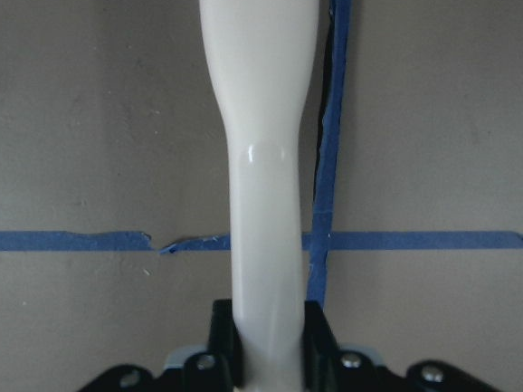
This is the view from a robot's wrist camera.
1. Work out whether, in its camera frame, the gripper shifts up or down to point straight at the brush at (x=261, y=94).
Up
2. If I'm looking through this camera, how far away is the brush at (x=261, y=94)?
5 inches
